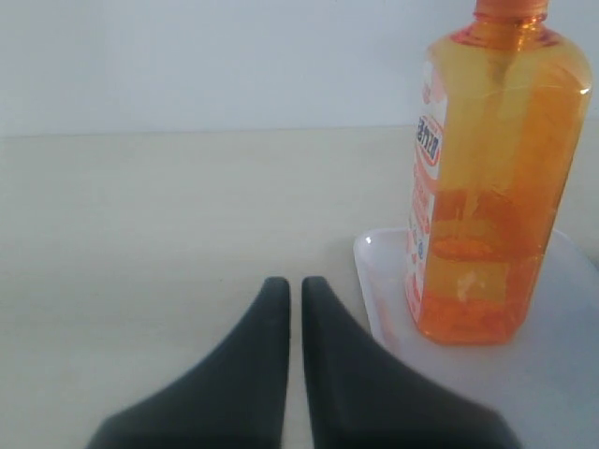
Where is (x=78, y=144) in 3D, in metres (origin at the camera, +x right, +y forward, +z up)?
(-0.287, 0.610, 0.077)

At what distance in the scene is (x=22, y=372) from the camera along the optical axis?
0.312m

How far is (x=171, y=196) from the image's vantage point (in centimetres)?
49.3

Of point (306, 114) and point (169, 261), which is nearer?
point (169, 261)

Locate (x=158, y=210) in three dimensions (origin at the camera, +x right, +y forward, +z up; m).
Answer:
(-0.141, 0.469, -0.008)

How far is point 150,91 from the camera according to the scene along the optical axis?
610mm

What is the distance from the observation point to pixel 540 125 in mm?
221

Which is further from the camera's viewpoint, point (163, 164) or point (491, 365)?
point (163, 164)

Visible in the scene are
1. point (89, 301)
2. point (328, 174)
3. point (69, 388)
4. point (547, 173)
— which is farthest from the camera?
point (328, 174)

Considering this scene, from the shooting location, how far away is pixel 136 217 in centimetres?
46.1

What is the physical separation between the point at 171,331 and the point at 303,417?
117 mm

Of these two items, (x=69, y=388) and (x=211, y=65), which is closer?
(x=69, y=388)

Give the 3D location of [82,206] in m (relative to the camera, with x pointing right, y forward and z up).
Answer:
(-0.223, 0.482, -0.003)

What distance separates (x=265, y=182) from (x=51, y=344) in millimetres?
259

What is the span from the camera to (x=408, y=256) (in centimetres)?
32.9

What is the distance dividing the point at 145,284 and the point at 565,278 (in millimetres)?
334

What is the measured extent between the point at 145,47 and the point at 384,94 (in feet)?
1.019

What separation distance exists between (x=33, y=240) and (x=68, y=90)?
259 mm

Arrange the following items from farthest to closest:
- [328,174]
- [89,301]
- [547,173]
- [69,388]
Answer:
[328,174], [89,301], [69,388], [547,173]

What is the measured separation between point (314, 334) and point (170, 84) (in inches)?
22.59

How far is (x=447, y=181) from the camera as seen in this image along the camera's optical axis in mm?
247

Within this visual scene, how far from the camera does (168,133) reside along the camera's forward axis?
633 millimetres

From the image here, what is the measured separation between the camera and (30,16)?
558 mm
